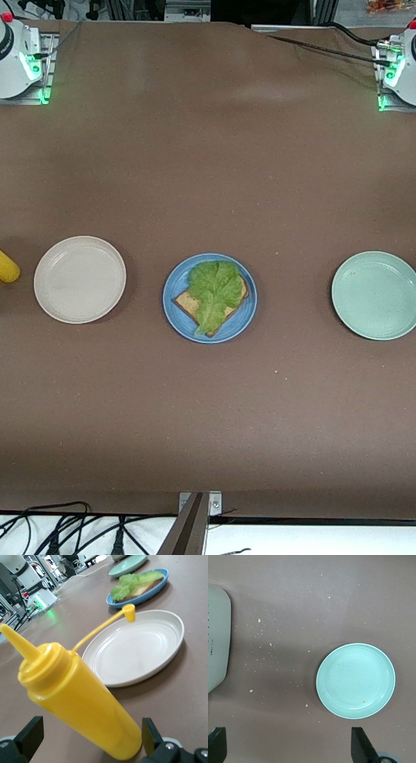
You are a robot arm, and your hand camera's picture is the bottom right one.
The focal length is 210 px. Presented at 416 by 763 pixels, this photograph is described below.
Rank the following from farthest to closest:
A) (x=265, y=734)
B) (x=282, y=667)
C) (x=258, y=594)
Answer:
(x=265, y=734), (x=282, y=667), (x=258, y=594)

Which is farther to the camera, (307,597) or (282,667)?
(282,667)

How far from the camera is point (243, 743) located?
0.588 meters

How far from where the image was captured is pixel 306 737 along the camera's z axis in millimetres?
591

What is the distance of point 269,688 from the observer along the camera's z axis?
1.829 ft

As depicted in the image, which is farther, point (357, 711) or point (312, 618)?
point (357, 711)

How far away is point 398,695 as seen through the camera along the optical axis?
57.4 cm

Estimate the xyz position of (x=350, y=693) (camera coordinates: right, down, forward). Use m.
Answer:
(0.100, 0.091, 0.564)

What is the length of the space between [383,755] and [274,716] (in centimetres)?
32.6

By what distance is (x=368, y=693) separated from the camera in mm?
565

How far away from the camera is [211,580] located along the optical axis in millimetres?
494

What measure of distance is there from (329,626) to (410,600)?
0.209 meters

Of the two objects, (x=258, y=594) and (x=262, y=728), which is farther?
(x=262, y=728)

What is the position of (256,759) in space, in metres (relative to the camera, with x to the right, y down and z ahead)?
(-0.156, 0.286, 0.601)

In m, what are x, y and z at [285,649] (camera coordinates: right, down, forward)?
(-0.067, -0.023, 0.538)

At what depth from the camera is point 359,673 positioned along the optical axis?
55.3 cm

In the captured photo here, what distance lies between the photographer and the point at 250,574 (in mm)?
495

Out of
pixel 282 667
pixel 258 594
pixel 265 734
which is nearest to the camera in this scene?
pixel 258 594

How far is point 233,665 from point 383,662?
38.2cm

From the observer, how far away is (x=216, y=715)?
1.863 ft

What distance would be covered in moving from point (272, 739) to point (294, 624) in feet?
1.060

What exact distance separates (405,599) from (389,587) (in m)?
0.052

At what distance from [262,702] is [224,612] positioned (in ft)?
0.826
